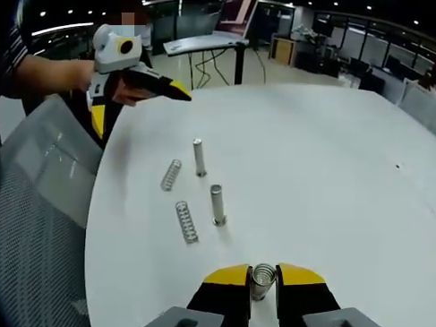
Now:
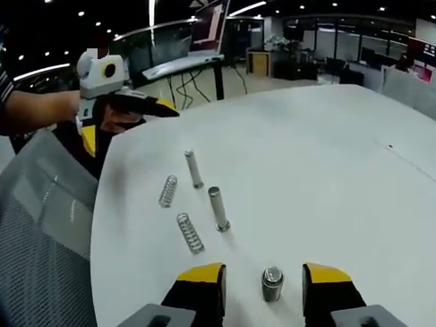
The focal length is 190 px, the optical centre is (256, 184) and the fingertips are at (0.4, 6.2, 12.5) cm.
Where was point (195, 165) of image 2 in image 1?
[201, 155]
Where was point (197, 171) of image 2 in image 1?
[202, 161]
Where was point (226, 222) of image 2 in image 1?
[224, 217]
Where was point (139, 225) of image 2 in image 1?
[138, 205]
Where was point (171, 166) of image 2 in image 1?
[177, 148]
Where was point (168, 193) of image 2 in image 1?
[171, 177]
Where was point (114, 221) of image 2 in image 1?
[113, 197]
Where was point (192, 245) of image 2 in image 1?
[187, 234]
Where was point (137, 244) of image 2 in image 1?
[134, 224]
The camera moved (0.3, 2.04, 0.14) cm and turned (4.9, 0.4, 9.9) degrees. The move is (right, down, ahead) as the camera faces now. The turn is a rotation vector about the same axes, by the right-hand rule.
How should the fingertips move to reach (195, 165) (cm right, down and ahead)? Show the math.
Match in image 1: (201, 155)
Lens distortion: small
Corrected for the turn = (201, 155) rotated by (-4.9, -0.4, -9.9) degrees = (197, 181)
Parallax in y = 181 - 165 = 16 px
Pixels from centre = 181 - 184 = -3 px
Depth = (focal length * move down - pixels from centre * move ahead) / parallax = (190 * 2.04 - (-3) * 0.14) / 16 = (387.6 - (-0.42)) / 16 = 388.02 / 16 = 24.3 cm
Right of the camera ~ -8.1 cm
Down from the camera ~ -2.6 cm
Offset = (right, down, depth) - fingertips = (-8.1, -2.6, 24.3) - (0.4, 6.2, 12.5) = (-8.5, -8.8, 11.8) cm
Would closing now pinch that exact spot? no
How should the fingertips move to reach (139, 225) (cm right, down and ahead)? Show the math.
Match in image 1: (138, 205)
Lens distortion: noticeable, but triangulation still works here
Corrected for the turn = (138, 205) rotated by (-4.9, -0.4, -9.9) degrees = (141, 242)
Parallax in y = 242 - 225 = 17 px
Pixels from centre = 242 - 184 = 58 px
Depth = (focal length * move down - pixels from centre * move ahead) / parallax = (190 * 2.04 - 58 * 0.14) / 17 = (387.6 - 8.12) / 17 = 379.48 / 17 = 22.3 cm
Right of the camera ~ -16.3 cm
Down from the camera ~ 5.7 cm
Offset = (right, down, depth) - fingertips = (-16.3, 5.7, 22.3) - (0.4, 6.2, 12.5) = (-16.7, -0.5, 9.8) cm
Would closing now pinch that exact spot? no
